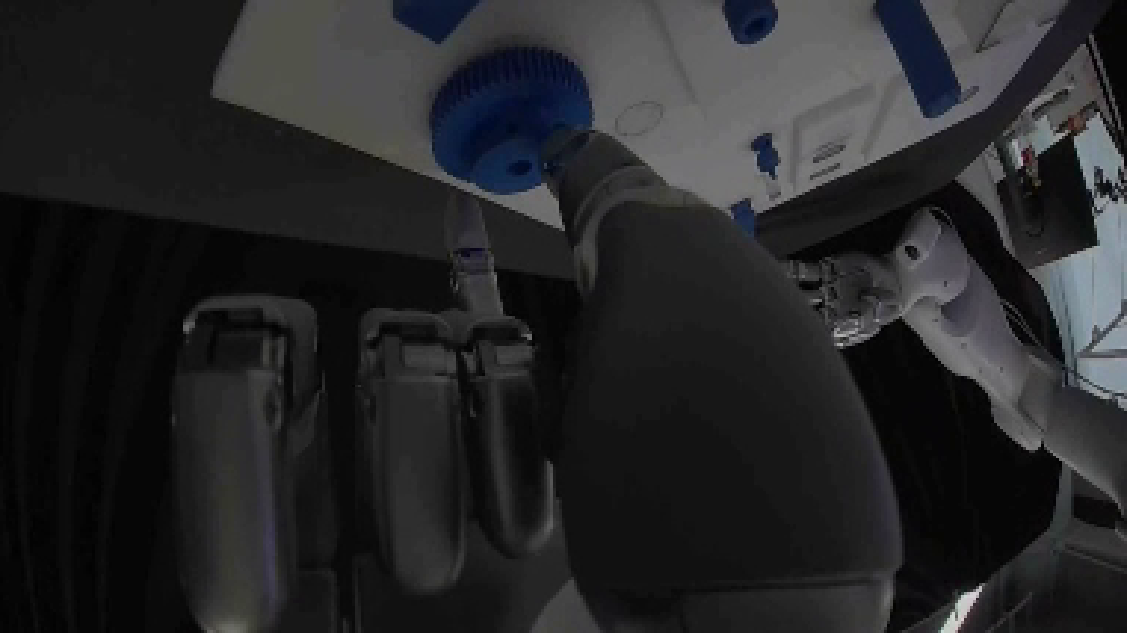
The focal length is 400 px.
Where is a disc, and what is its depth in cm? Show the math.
Position in the image: (510, 113)
Opposite edges: (456, 175), (559, 54)
Size in the image = √((559 − 456)² + (175 − 54)²) = 159 px
True size ≈ 5.1 cm
Distance = focal length × true size ÷ size in the image = 400 × 5.1 ÷ 159 = 12.8 cm
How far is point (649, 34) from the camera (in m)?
0.12
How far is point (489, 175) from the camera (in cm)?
13.5
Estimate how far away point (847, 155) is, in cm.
25.3
